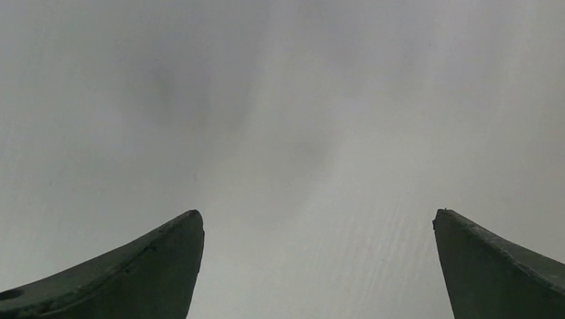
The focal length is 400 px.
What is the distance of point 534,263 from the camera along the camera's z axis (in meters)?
0.087

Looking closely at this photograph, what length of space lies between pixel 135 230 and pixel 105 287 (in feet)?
0.366

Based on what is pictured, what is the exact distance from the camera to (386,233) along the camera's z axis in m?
0.191

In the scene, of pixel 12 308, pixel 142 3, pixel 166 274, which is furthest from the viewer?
pixel 142 3

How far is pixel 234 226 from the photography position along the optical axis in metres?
0.191

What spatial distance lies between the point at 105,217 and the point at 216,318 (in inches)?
2.77

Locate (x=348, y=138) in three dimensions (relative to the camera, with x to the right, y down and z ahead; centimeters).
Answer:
(3.2, -1.0, 19.0)

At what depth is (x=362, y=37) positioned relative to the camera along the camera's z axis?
190 mm

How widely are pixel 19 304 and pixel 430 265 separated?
0.567 feet

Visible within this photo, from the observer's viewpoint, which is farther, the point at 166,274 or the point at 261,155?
the point at 261,155

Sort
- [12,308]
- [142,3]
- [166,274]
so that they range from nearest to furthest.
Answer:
[12,308] → [166,274] → [142,3]

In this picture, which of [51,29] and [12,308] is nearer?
[12,308]

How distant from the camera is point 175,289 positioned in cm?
12.2

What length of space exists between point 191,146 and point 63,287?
112 mm

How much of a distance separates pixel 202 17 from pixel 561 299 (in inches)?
6.92

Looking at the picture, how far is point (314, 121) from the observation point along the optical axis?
190 mm

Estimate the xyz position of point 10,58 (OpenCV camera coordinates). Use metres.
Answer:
(-0.120, -0.045, 0.189)

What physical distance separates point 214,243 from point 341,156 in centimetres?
7.3

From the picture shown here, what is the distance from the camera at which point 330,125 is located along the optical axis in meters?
0.190

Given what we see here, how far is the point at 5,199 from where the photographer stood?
0.625 ft

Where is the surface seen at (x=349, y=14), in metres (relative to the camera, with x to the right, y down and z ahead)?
(0.032, -0.070, 0.189)

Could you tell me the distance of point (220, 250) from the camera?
0.627ft

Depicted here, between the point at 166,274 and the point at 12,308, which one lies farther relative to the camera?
the point at 166,274
